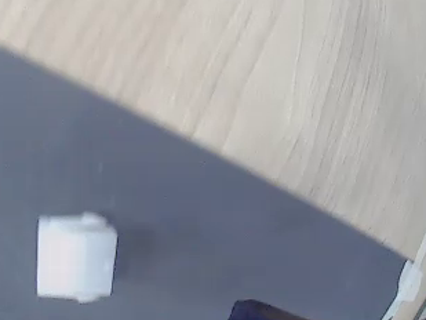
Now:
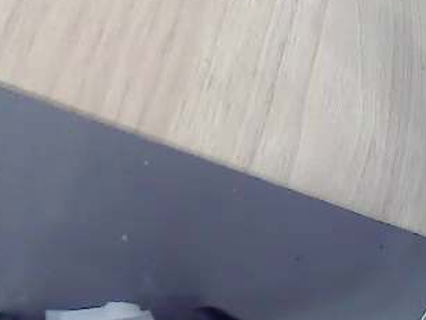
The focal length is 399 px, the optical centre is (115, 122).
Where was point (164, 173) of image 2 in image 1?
[130, 132]
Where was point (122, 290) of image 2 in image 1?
[93, 208]
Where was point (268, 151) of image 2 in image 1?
[206, 129]
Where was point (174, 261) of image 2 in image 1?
[131, 196]
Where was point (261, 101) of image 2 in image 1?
[204, 94]
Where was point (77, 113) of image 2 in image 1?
[78, 86]
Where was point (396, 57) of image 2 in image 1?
[336, 76]
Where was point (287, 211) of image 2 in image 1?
[218, 175]
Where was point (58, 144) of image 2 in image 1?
[63, 104]
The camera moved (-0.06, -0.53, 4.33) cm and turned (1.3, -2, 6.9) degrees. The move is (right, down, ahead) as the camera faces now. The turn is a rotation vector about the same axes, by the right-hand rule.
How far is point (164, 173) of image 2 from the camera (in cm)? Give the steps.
Same point in image 1: (130, 132)
Lens distortion: small
With the camera's turn undone = (130, 132) rotated by (-1.3, 2, -6.9) degrees = (146, 138)
Shift in y = 138 - 173 = -35 px
Pixels from centre = 138 - 122 = 16 px
Depth = (focal length · move down - pixels from centre · move ahead) / shift = (399 · (-0.53) - 16 · 4.33) / (-35) = (-211.47 - 69.28) / (-35) = -280.75 / (-35) = 8.0 cm
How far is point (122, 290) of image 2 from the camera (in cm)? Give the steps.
Same point in image 1: (93, 208)
Lens distortion: too large to triangulate
Depth by eye ≈ 8.1 cm
